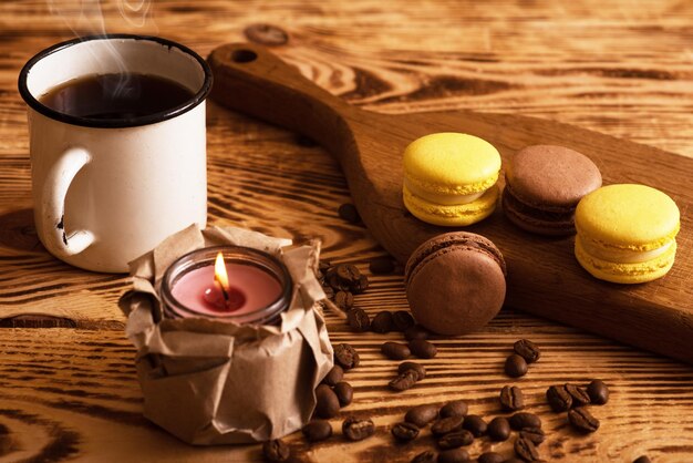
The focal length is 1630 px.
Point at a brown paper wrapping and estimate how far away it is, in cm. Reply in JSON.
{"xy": [227, 355], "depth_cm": 61.9}
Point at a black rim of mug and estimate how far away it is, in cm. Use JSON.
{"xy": [124, 120], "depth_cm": 68.6}
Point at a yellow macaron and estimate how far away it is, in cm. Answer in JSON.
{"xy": [627, 233], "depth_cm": 68.6}
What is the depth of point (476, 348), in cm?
70.6
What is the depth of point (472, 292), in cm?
69.8
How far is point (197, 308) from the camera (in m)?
0.638
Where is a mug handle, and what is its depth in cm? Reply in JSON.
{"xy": [58, 203], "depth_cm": 69.0}
